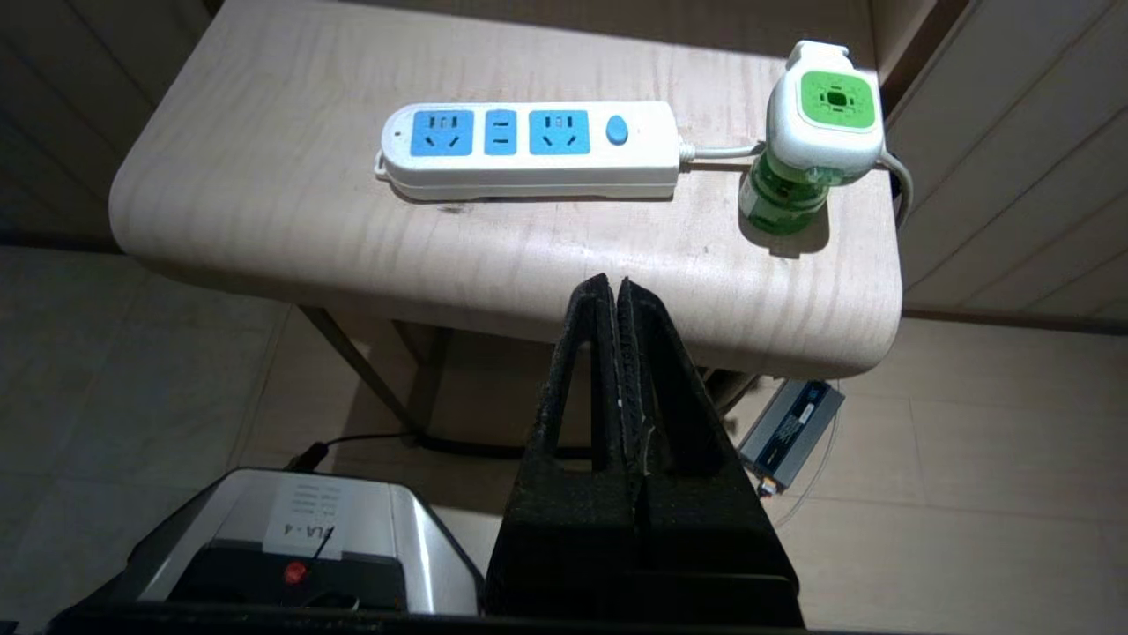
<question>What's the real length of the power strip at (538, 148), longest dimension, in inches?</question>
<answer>Approx. 6.8 inches.</answer>
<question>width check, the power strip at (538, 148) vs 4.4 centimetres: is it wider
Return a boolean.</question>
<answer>True</answer>
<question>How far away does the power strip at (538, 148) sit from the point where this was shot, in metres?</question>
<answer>Approx. 0.326 metres.</answer>
